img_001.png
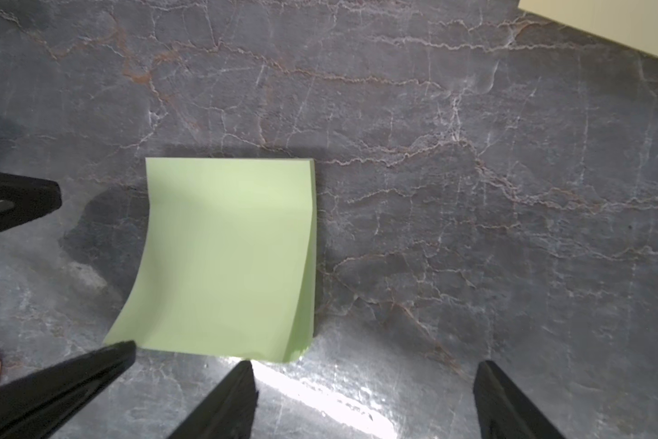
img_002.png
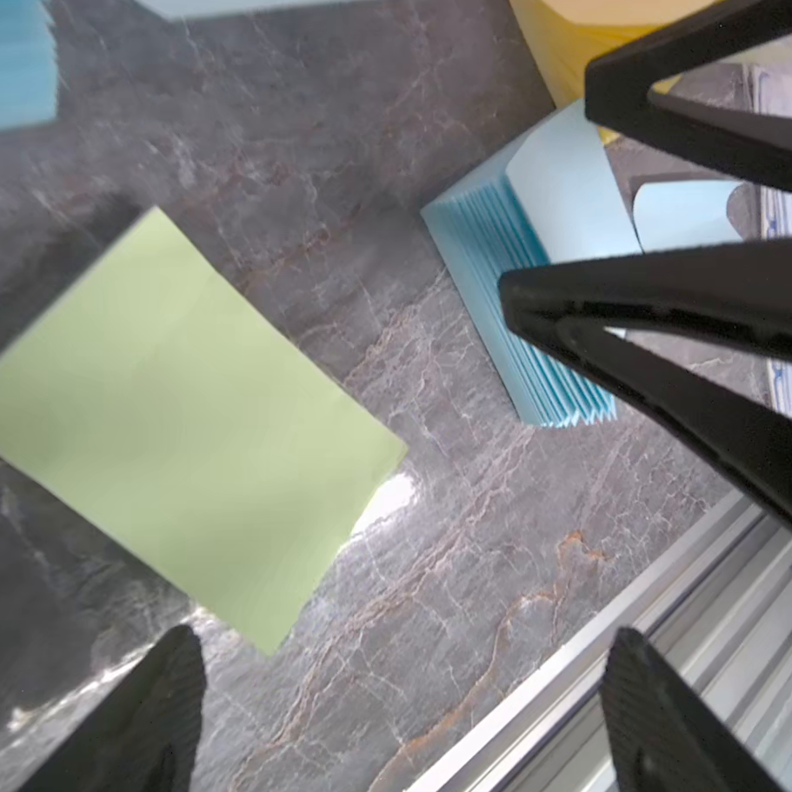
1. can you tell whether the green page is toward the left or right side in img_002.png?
Left.
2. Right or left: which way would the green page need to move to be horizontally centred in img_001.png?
Right.
